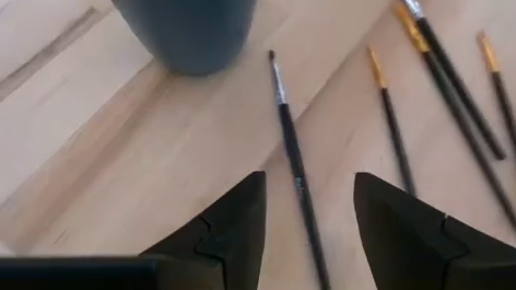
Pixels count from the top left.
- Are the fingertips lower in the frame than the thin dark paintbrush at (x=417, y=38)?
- Yes.
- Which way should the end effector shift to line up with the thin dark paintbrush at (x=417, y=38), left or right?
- Right, judging by the image.
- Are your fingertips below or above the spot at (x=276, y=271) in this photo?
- In the photo, the fingertips are above the spot at (x=276, y=271).
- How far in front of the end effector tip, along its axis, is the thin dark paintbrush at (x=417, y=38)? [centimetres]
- 14.8 cm forward.
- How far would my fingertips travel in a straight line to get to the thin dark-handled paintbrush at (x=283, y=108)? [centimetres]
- Distance is 10.7 cm.
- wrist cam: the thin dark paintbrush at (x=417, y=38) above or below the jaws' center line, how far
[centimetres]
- Approximately 3.1 cm up.
